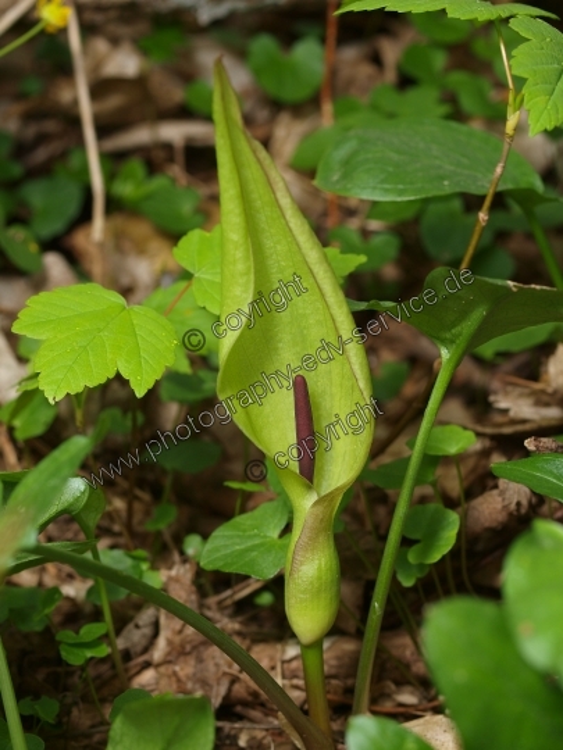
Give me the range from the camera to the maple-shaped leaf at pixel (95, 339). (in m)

It's 0.391 metres away.

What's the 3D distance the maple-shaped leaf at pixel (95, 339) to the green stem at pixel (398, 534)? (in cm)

It comes to 11.1 centimetres.

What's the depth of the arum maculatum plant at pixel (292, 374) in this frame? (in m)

The arum maculatum plant at pixel (292, 374) sits about 0.372 metres away.

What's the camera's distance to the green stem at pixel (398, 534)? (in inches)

About 14.2 inches.

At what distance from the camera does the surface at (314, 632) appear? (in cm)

It's 36.3 centimetres away.

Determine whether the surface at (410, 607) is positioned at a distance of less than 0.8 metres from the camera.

yes

